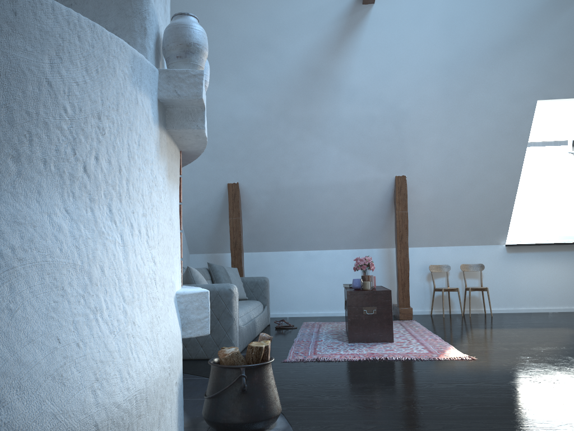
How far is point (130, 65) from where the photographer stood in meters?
1.84

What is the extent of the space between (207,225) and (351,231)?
2.06 metres

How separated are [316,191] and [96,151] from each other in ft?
16.9

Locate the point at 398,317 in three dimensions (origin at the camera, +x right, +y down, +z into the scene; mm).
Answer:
(1477, 1358, 6600)

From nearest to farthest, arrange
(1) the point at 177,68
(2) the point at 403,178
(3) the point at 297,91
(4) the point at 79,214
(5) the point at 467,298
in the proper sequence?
1. (4) the point at 79,214
2. (1) the point at 177,68
3. (3) the point at 297,91
4. (2) the point at 403,178
5. (5) the point at 467,298

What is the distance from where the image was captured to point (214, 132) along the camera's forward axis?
20.5 ft

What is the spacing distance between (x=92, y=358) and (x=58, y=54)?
0.92 metres

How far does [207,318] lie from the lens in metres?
2.28

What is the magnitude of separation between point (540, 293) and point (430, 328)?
2.36 meters

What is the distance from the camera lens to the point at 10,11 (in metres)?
1.41

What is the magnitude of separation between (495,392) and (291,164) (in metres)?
4.14

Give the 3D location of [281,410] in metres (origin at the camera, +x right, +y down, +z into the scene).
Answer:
(-0.03, 0.95, 2.41)

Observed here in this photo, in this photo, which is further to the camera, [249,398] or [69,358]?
[249,398]

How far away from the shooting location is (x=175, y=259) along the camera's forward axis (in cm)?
233

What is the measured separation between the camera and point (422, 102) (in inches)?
232

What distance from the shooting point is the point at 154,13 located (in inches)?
84.9

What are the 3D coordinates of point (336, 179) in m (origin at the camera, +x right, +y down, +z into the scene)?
(0.65, -0.48, 6.56)

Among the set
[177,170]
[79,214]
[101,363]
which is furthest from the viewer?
[177,170]

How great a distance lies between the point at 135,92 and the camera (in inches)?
73.7

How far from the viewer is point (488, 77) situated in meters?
5.68

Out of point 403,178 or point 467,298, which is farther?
point 467,298

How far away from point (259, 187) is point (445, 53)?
282cm

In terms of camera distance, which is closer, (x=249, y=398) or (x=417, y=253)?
(x=249, y=398)
